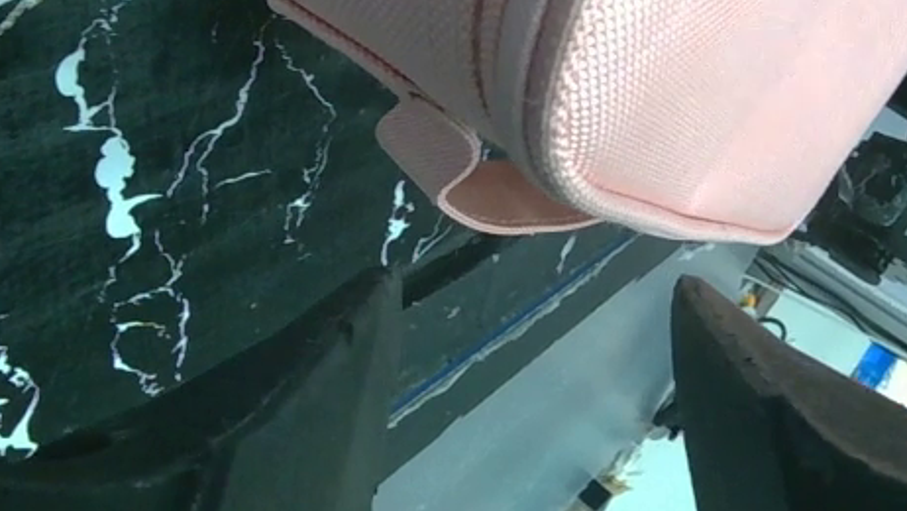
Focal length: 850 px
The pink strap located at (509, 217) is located 1.2 centimetres from the end effector's fingertips.
